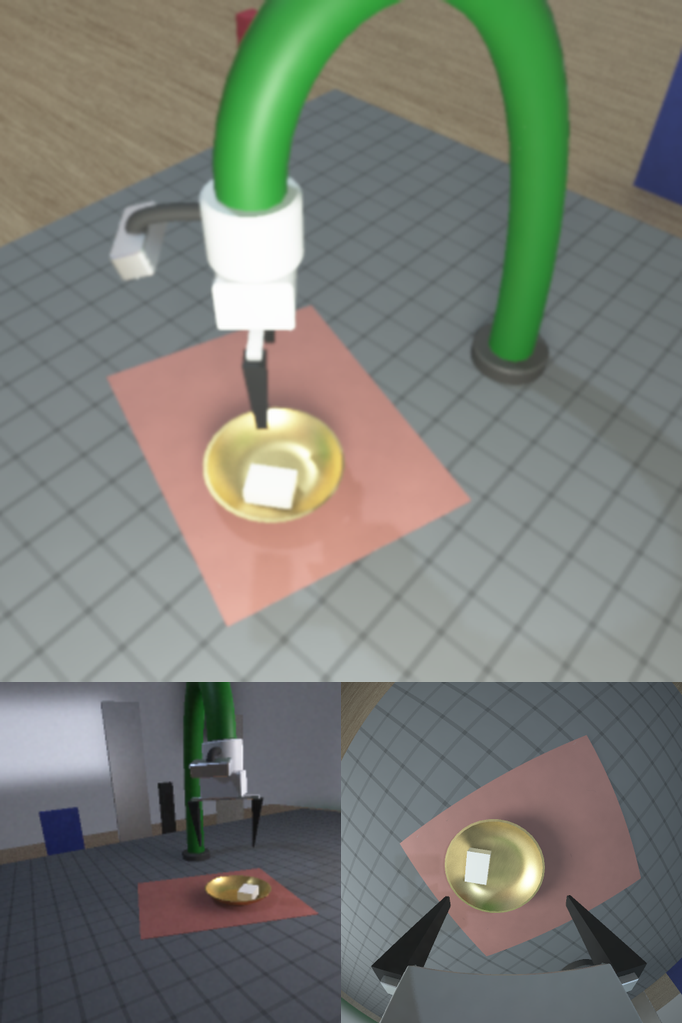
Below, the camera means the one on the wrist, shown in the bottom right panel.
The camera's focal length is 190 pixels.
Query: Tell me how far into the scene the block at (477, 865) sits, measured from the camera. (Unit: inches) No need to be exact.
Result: 10 in
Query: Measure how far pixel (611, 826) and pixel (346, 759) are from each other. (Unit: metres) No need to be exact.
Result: 0.48 m
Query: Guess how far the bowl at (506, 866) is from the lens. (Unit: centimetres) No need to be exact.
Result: 28 cm
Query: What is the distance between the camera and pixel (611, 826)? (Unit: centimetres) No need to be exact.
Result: 26 cm
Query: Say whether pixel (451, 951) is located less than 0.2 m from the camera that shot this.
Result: nope
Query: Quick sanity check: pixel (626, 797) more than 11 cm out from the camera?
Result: yep
